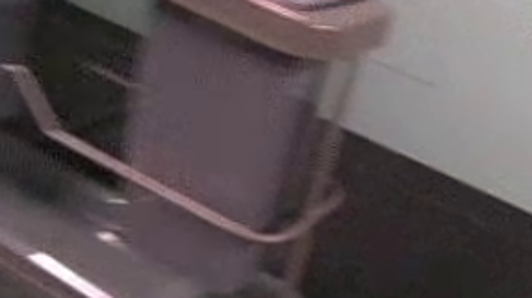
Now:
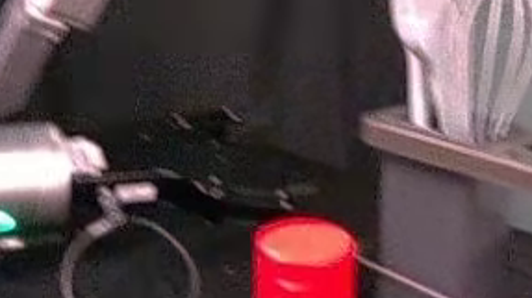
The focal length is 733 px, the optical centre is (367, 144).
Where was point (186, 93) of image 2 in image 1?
out of view
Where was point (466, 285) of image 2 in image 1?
out of view
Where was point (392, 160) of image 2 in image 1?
out of view
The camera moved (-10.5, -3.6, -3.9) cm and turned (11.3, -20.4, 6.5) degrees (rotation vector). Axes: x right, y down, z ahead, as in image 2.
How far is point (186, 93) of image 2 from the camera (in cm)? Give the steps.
Match in image 1: out of view, so can't triangulate
Depth by eye ≈ 94.7 cm
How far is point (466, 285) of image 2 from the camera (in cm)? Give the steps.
Match in image 1: out of view, so can't triangulate
Depth by eye ≈ 38.3 cm
